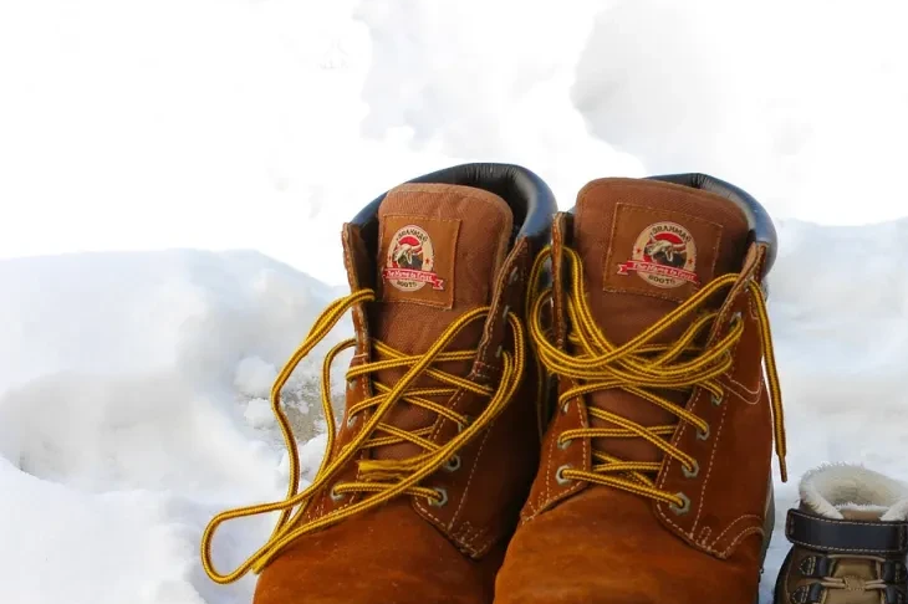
In the actual world, the pair of adult boots at pixel (529, 460) is how far from the yellow shoelace at pixel (378, 407) in millimetres? A rough figure will do. Answer: 80 mm.
How far into the scene is the pair of adult boots at pixel (529, 460), counting from the camera in millimetres? A rough figure will do. Answer: 821 mm.
In three-dimensional space, how far apart are the brown leather work boot at pixel (407, 465) and the pair of toddler boots at pixel (873, 599) in millimetres? A rough figure will do. Answer: 219 mm.
Report the depth value at the yellow shoelace at pixel (378, 407). Use millimetres. A rough figure will do. Answer: 787 mm.
